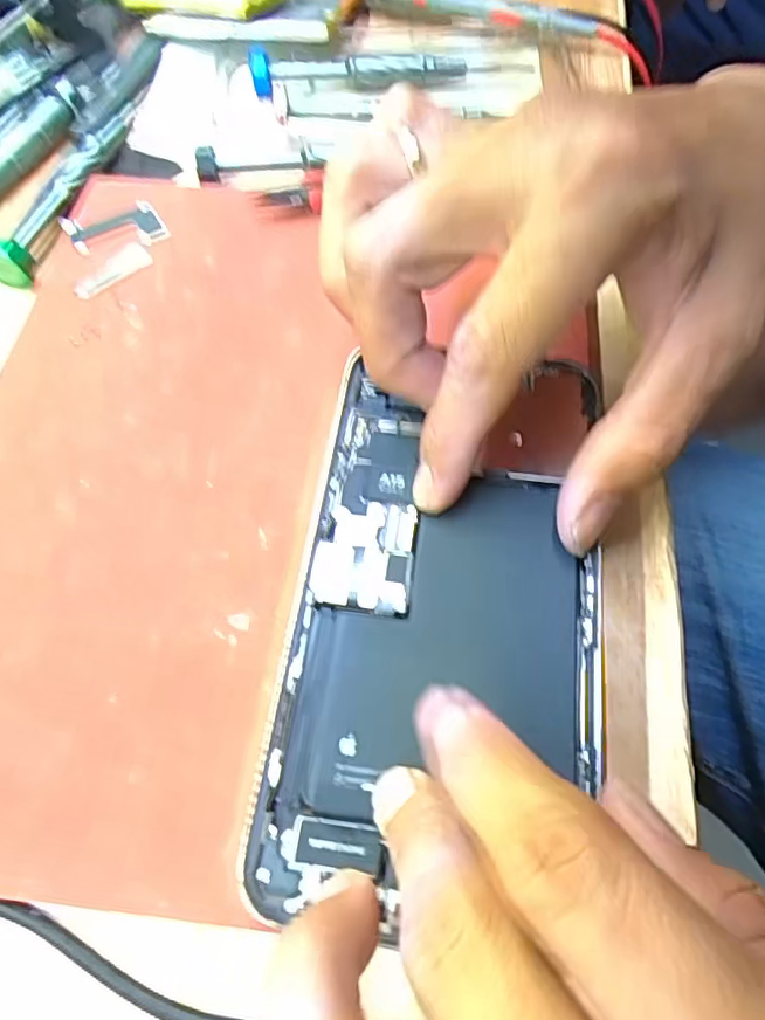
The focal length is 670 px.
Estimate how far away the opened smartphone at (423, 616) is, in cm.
17.2
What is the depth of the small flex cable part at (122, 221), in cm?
25.2
